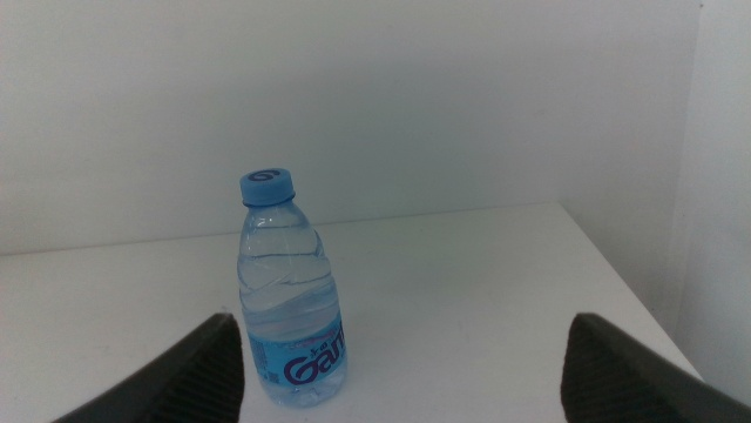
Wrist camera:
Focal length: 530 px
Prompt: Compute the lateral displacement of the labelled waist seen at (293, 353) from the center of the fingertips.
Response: 5.9 centimeters left, roughly.

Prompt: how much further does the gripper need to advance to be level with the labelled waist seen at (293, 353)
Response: It's 19.3 centimeters.

